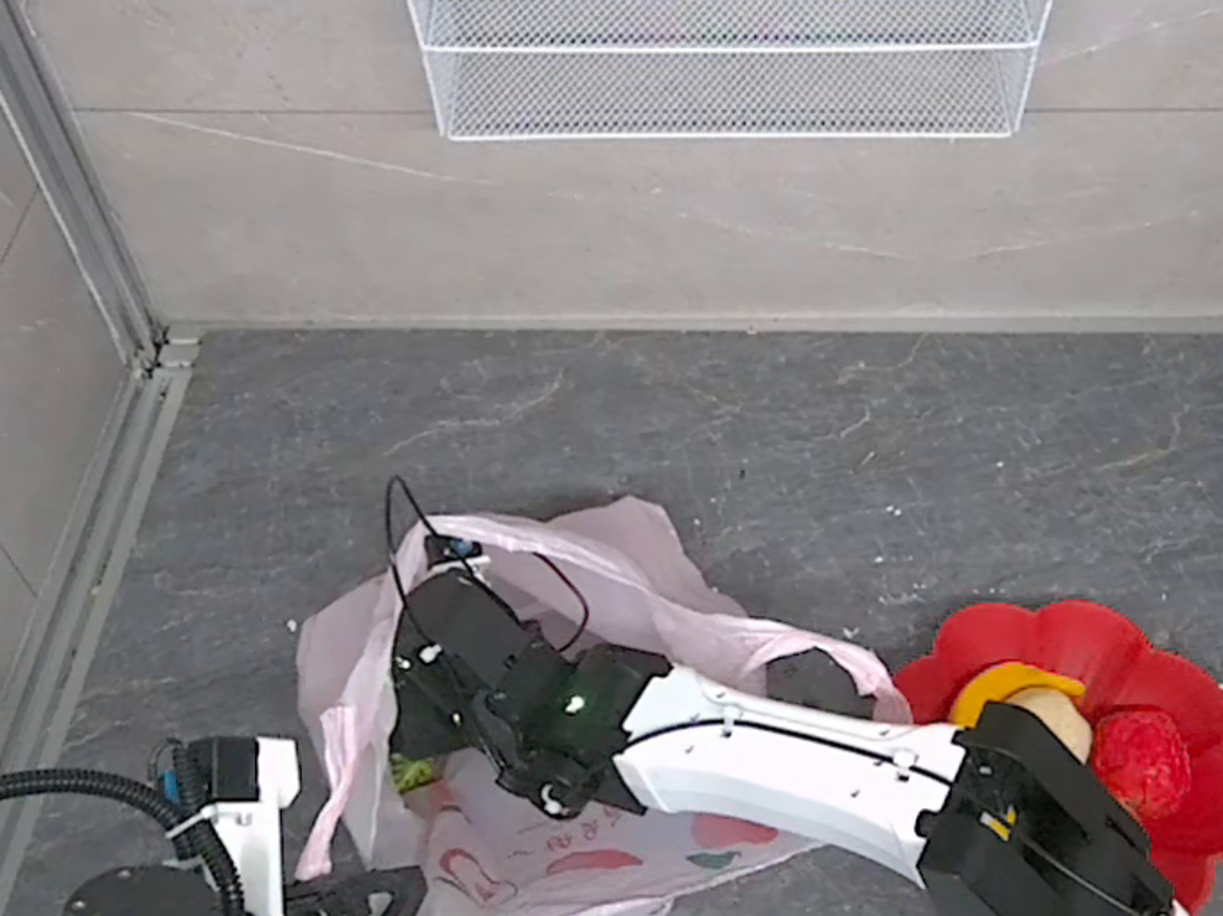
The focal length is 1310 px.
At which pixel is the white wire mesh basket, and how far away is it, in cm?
(906, 29), 90.6 cm
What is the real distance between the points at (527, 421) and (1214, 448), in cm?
60.9
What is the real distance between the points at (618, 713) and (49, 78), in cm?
75.0
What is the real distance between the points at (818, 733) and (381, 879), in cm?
22.9
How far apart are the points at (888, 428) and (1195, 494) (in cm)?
26.5
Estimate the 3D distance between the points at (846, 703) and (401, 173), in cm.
65.3
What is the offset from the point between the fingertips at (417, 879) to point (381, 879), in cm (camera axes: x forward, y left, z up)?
-2.9, 1.1, 1.0
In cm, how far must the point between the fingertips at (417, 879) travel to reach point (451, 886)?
7.1
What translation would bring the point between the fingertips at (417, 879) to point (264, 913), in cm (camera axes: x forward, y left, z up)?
-10.0, 4.5, 1.8
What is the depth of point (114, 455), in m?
1.20
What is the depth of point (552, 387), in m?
1.19
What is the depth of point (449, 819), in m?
0.84
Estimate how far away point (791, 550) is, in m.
1.07
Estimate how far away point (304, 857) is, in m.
0.63
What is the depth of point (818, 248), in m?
1.20
